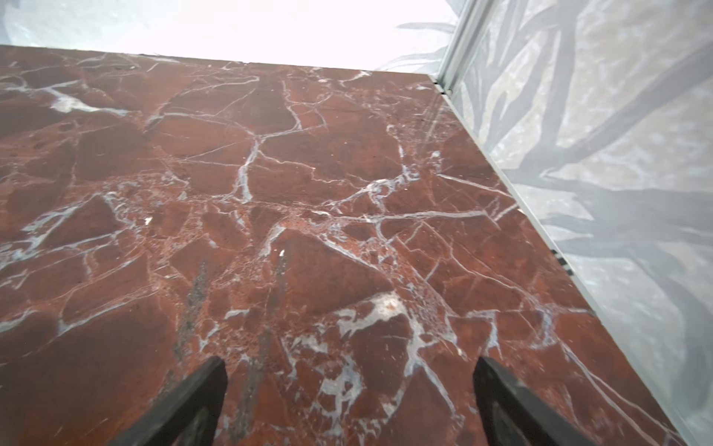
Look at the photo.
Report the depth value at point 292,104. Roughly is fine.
Approx. 30cm
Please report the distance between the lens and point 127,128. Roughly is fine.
Approx. 24cm
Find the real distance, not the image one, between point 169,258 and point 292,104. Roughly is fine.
Approx. 21cm
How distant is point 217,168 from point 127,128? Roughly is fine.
Approx. 10cm
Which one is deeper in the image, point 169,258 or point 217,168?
Point 217,168
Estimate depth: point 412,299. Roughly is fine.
Approx. 19cm
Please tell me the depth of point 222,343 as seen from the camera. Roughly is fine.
Approx. 15cm
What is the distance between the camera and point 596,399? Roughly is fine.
Approx. 17cm
